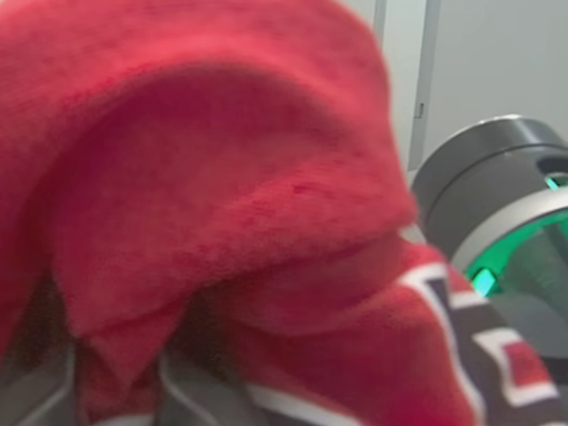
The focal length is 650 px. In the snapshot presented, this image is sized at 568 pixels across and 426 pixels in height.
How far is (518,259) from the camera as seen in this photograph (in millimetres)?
154

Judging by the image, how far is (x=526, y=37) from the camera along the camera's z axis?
1.351 m

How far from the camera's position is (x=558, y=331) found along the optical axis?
14.1 centimetres

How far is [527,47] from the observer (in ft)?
4.448

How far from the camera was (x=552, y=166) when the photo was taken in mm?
162
